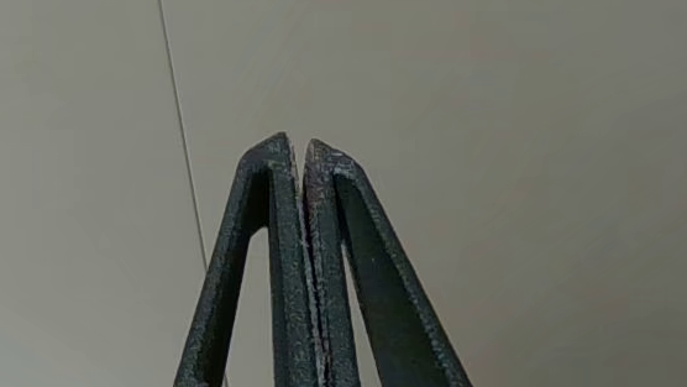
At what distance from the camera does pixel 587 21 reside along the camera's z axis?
29.7 cm

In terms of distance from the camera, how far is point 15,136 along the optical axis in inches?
12.92

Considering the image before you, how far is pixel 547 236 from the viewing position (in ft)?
1.23

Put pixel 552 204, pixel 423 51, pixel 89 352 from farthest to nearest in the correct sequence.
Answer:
pixel 89 352 > pixel 552 204 > pixel 423 51

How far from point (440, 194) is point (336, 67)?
0.08 meters

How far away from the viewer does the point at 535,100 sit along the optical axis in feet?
1.05

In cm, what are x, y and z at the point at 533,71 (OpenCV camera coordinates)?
(6.9, -4.6, 31.0)

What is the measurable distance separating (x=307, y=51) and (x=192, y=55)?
0.04 m

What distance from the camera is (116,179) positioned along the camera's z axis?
1.143ft

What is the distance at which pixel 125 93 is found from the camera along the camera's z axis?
12.36 inches

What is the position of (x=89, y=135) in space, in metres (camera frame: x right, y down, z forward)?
(-0.108, -0.025, 0.329)

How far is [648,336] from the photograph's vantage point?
1.412 ft

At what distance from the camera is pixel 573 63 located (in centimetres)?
30.9

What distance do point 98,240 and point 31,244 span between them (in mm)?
35

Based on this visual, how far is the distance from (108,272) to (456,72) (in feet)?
0.66

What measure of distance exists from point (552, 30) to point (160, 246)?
0.20 meters

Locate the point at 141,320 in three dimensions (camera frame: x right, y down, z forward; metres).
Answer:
(-0.110, 0.069, 0.423)

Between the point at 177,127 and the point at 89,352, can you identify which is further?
the point at 89,352

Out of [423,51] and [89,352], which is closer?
[423,51]

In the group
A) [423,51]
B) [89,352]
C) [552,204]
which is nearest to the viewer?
[423,51]

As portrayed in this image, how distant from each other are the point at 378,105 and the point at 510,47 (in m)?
0.05

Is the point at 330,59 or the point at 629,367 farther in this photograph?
the point at 629,367

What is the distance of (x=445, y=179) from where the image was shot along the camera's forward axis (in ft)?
1.15
